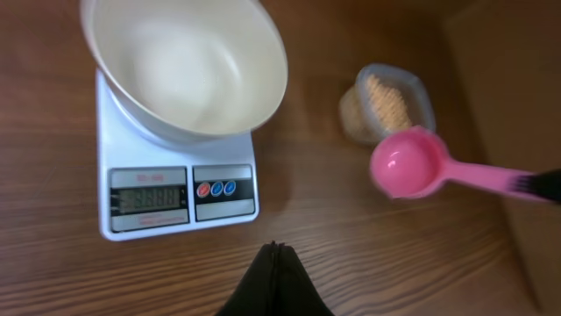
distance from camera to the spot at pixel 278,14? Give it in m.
About 0.454 metres.
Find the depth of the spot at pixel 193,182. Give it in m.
About 0.284 metres.
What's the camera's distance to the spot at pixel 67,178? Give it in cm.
About 24.4 centimetres.
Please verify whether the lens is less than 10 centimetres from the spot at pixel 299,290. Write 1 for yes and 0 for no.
1
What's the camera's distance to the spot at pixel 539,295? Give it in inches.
About 25.9 inches.
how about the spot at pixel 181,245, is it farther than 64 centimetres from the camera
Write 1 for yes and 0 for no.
0
